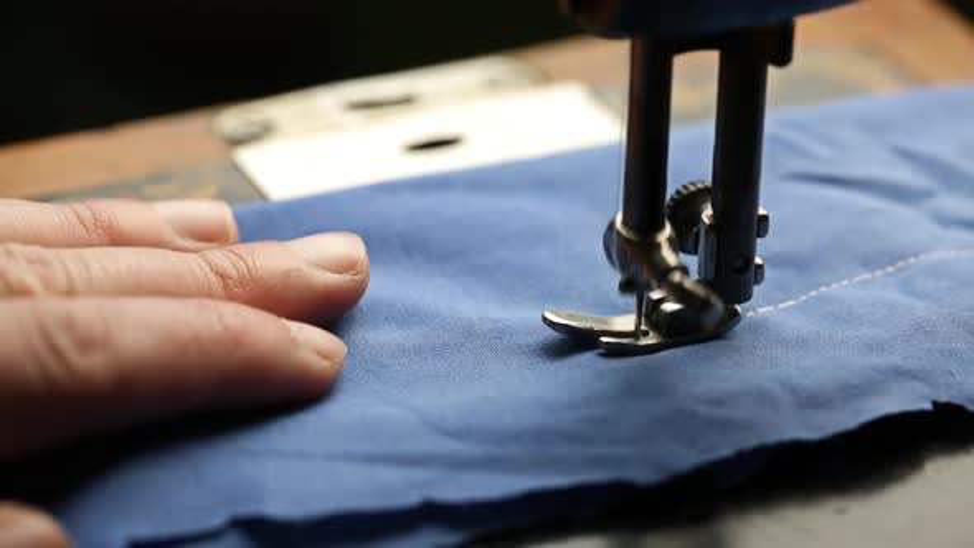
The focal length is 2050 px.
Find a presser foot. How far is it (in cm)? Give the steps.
Pixel: (641, 327)
Edge pixels: (545, 324), (737, 324)
Apparent size = 737 - 545 = 192 px
Physical size ~ 3.0 cm
Depth = focal length * physical size / apparent size = 2050 * 3.0 / 192 = 32.0 cm
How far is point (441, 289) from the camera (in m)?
0.34
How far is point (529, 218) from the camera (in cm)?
35.8
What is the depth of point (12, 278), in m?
0.30
